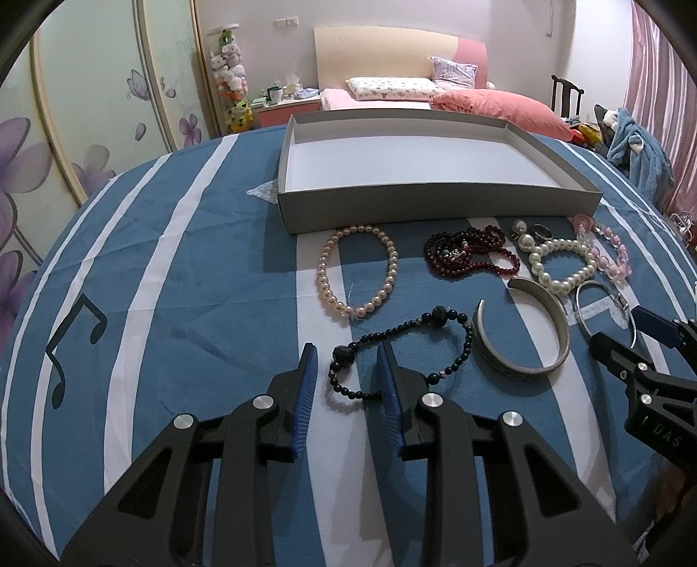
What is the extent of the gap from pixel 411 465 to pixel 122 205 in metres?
0.41

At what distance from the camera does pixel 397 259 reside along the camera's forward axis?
0.17m

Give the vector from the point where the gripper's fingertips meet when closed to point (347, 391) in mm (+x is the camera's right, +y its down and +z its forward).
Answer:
(0, 12, -20)

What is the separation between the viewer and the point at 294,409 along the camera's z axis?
0.243ft

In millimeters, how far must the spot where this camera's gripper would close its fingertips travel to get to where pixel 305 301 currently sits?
38

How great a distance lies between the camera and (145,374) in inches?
4.62

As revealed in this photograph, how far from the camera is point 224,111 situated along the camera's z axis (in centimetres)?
161.7

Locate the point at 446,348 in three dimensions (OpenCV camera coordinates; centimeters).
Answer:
(5.0, 3.3, 12.6)

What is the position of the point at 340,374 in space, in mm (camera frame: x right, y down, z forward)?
(-3, 43, 121)

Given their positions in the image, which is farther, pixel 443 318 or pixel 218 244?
pixel 218 244

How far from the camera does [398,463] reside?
0.306ft

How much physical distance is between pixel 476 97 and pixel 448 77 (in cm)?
97.9

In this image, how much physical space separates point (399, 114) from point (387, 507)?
1.254 feet

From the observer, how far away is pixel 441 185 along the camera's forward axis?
0.529 ft

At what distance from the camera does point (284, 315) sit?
0.467 feet

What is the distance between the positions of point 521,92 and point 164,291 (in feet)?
10.24

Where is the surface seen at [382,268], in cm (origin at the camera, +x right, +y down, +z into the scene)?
(2.1, -0.9, 16.1)

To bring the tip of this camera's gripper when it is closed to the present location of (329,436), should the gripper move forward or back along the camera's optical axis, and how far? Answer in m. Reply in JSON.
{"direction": "back", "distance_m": 0.028}

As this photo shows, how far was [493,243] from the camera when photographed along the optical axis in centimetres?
16.6

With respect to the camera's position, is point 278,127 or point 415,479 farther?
point 278,127

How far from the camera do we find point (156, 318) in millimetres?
142

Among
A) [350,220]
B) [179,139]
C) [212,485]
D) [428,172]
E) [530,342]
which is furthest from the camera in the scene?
[179,139]

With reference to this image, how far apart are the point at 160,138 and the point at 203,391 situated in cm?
151.7

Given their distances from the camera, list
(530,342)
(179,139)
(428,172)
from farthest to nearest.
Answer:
(179,139) > (428,172) > (530,342)

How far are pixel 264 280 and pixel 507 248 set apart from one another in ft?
0.56

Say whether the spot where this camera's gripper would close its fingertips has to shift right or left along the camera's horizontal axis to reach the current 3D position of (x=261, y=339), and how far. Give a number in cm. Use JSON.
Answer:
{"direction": "left", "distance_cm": 4.5}

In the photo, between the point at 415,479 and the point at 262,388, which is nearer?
the point at 415,479
